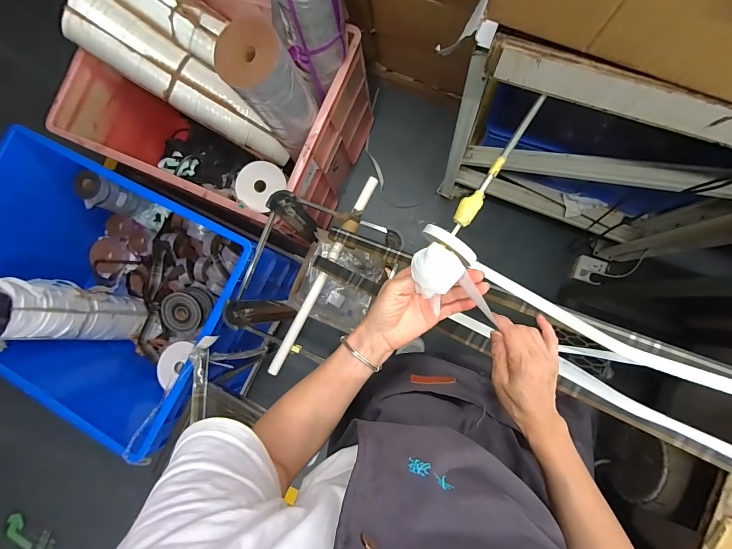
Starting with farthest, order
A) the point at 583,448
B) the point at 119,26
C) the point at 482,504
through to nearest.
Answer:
the point at 119,26 → the point at 583,448 → the point at 482,504

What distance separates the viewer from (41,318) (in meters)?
0.899

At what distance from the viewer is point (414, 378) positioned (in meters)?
0.514

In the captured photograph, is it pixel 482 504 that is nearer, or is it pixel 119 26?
pixel 482 504

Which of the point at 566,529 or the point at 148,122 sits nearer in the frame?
the point at 566,529

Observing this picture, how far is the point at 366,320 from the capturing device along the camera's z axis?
0.366m

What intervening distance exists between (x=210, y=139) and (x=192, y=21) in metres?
0.454

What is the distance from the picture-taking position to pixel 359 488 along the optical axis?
21.3 centimetres

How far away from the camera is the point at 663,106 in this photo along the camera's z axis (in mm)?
423

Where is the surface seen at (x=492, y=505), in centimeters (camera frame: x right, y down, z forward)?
(9.7, 17.6, 24.9)

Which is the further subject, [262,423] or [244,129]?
[244,129]

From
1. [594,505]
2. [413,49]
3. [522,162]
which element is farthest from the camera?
[413,49]

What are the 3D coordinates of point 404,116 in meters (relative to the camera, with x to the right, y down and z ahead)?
(0.152, -0.620, 1.280)

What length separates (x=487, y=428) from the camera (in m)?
0.407

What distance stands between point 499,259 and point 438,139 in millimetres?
525

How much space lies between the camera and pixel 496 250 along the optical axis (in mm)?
1305

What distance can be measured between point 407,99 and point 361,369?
3.943 ft

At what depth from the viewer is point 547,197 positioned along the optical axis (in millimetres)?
985

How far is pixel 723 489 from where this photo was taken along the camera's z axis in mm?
408

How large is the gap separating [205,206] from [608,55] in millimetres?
1339

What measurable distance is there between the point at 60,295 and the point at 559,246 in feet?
5.314

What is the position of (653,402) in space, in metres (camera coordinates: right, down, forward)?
(0.924, 0.410, 1.049)

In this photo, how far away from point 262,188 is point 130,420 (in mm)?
821
